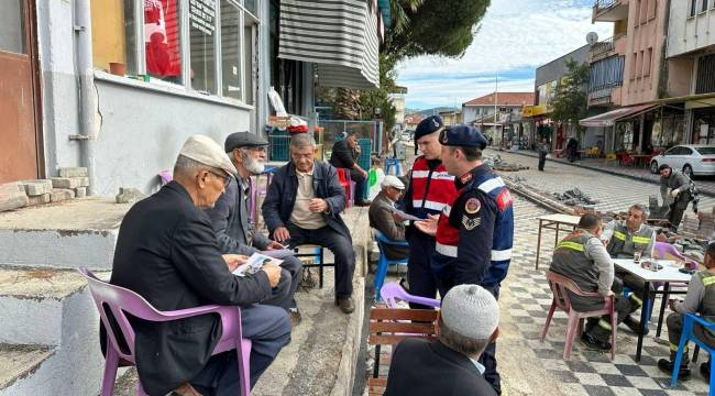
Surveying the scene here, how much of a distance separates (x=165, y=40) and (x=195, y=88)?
2.69ft

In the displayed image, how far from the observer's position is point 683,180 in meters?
10.0

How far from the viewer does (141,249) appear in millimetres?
1919

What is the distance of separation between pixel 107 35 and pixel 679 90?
29.7 meters

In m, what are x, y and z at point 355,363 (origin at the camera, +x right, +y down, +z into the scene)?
(-0.01, 1.26, 3.95)

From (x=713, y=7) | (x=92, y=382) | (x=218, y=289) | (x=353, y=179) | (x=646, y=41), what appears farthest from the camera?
(x=646, y=41)

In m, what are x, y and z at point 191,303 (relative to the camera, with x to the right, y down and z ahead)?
(-0.65, 0.41, 2.04)

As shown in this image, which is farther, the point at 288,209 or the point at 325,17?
the point at 325,17

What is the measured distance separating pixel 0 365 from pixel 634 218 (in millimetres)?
5845

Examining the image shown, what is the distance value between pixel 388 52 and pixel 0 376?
834 inches

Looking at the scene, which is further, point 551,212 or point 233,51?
point 551,212

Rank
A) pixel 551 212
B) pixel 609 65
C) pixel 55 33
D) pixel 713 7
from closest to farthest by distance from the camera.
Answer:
pixel 55 33
pixel 551 212
pixel 713 7
pixel 609 65

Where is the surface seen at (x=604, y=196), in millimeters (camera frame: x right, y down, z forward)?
(7817, -52, 16438)

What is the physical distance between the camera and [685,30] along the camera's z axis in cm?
2539

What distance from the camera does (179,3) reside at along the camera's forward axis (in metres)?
5.27

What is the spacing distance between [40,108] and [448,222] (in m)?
2.73

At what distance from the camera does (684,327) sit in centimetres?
426

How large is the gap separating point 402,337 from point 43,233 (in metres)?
2.01

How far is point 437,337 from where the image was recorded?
6.72 feet

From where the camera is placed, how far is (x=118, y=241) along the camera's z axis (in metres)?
2.01

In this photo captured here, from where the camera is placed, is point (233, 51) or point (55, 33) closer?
point (55, 33)

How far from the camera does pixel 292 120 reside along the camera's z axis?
8352 mm

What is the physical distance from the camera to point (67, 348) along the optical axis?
233cm
